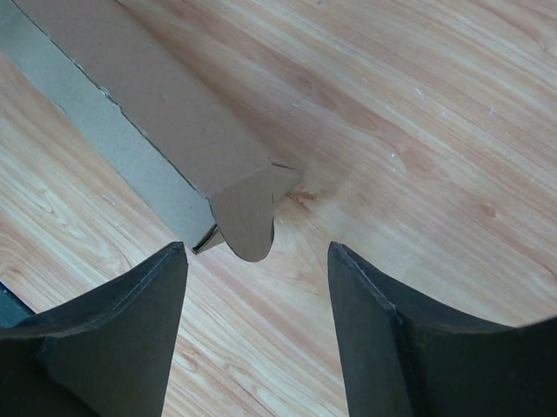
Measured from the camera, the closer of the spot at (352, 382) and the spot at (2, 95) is the spot at (352, 382).
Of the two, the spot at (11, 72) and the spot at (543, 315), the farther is the spot at (11, 72).
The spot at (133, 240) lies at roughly 27 cm from the camera.
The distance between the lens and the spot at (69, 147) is 27 cm.
